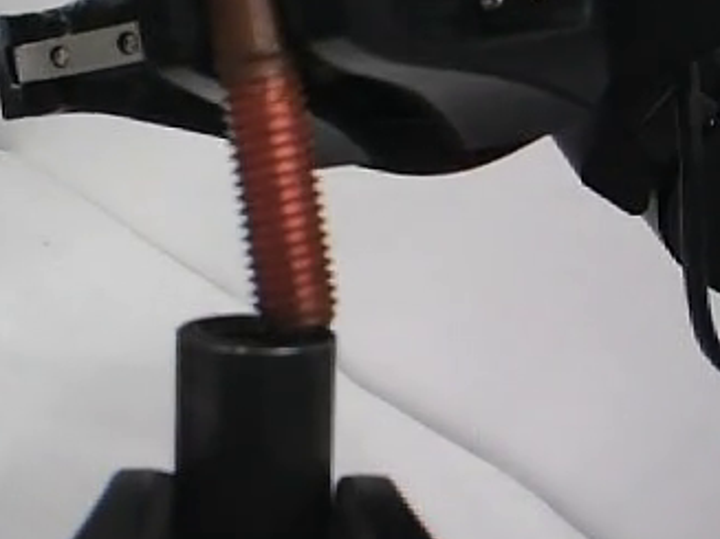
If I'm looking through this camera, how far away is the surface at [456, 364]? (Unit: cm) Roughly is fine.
75cm
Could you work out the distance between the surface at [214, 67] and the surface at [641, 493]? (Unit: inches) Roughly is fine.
27in
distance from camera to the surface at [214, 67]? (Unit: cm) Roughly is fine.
12cm
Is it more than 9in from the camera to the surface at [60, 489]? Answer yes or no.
Yes
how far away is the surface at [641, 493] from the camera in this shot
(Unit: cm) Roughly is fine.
74cm
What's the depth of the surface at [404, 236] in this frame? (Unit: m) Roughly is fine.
0.74m
